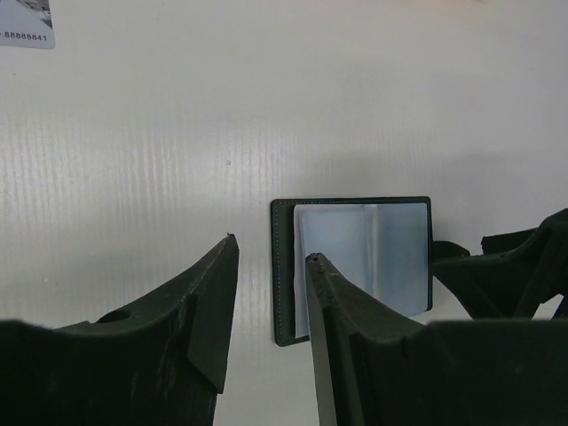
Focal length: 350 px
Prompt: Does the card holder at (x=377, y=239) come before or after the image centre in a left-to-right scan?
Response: after

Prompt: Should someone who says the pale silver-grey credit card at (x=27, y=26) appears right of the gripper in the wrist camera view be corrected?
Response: yes

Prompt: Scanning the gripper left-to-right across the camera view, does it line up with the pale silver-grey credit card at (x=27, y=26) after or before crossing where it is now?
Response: before

